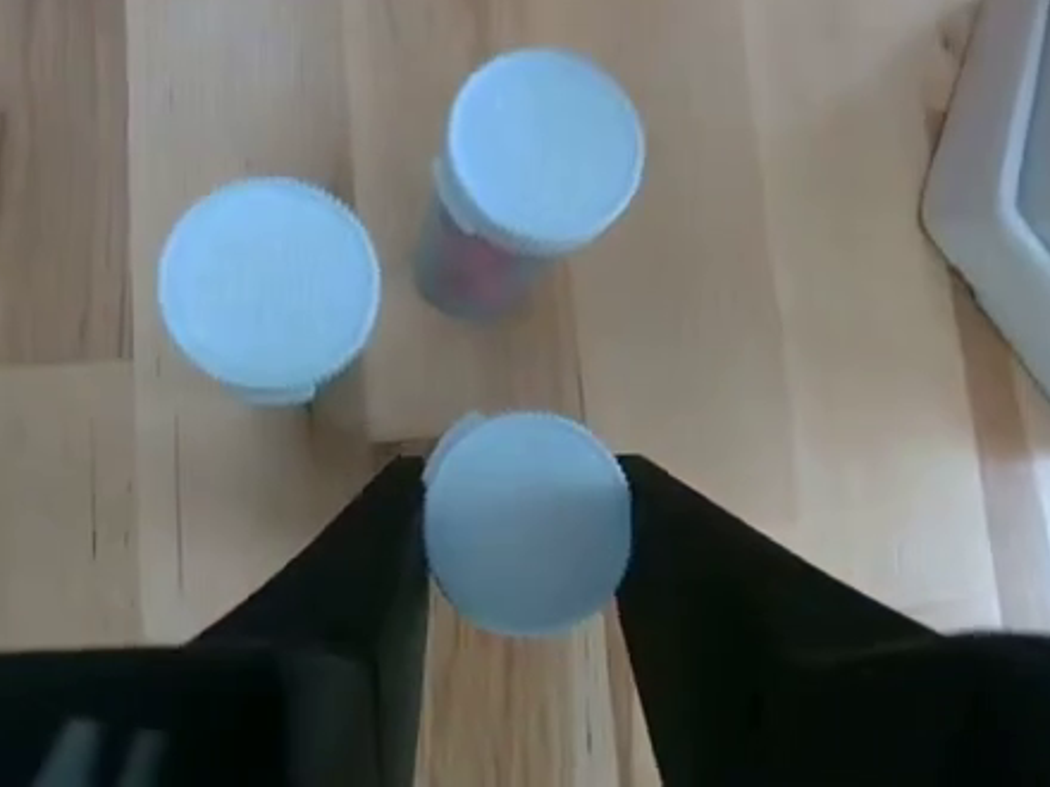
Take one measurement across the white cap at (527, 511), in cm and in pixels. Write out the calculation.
True span ~ 2.7 cm
Opposite edges: (527, 411), (527, 635)
Span in pixels = 635 - 411 = 224 px
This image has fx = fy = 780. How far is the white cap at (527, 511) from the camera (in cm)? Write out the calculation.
Depth = focal length * true span / span in pixels = 780 * 2.7 / 224 = 9.4 cm
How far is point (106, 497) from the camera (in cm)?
14.3
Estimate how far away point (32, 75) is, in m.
0.151
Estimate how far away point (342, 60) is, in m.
0.161
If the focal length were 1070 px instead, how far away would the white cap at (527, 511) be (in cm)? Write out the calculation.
Depth = focal length * true span / span in pixels = 1070 * 2.7 / 224 = 12.9 cm
